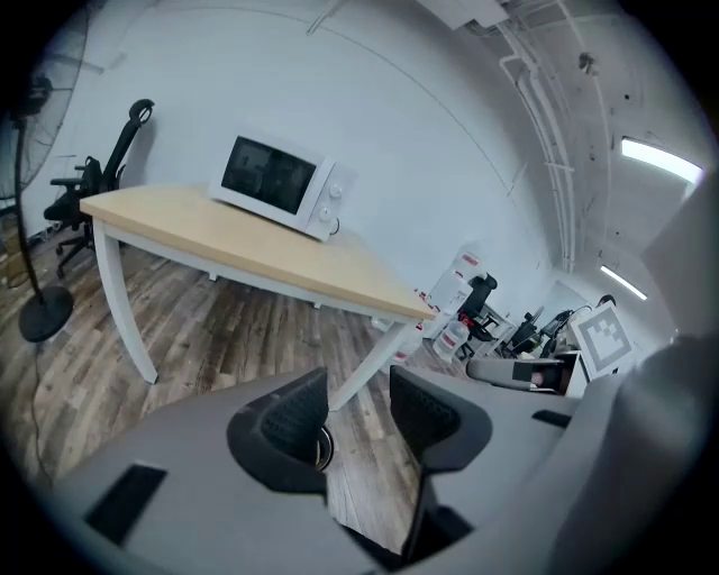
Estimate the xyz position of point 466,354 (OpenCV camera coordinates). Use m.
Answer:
(1.586, 1.012, 2.237)

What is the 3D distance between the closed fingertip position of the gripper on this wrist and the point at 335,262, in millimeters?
418

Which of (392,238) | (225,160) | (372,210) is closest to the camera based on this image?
(225,160)

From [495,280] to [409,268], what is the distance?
5.673 feet

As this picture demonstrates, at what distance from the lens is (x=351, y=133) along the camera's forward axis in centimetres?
105.8

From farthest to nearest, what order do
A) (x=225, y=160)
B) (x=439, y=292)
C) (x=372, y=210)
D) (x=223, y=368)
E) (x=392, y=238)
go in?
(x=439, y=292) > (x=392, y=238) > (x=372, y=210) > (x=223, y=368) > (x=225, y=160)

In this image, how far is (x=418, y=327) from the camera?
1.167m

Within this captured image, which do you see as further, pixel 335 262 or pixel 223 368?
pixel 223 368

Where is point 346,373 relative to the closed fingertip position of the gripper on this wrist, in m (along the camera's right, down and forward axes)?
(-0.113, 0.576, 1.056)

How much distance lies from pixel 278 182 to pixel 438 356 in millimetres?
2339

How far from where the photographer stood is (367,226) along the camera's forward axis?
1.507 metres

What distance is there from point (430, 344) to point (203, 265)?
2.431 metres

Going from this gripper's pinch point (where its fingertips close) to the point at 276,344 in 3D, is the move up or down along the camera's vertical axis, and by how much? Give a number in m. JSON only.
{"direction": "down", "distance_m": 0.341}

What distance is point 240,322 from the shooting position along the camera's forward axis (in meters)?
1.049

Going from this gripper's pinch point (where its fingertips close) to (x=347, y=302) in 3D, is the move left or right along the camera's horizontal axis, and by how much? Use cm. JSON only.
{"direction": "left", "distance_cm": 4.1}

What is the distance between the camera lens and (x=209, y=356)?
0.735 metres

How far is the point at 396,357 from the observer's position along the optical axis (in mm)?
1270

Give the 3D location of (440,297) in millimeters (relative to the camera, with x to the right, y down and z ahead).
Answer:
(1007, 126, 2040)

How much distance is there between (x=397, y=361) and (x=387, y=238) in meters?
1.116

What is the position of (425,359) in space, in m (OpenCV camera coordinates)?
(0.731, 0.832, 1.798)

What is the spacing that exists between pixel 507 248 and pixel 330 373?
10.136 ft

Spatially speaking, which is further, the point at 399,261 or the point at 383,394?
the point at 399,261

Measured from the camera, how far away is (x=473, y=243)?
1.929 metres

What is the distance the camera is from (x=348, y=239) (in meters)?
0.891

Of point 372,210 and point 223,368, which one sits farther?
point 372,210

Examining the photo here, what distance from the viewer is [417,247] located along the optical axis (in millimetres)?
1771

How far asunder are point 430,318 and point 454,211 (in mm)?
1660
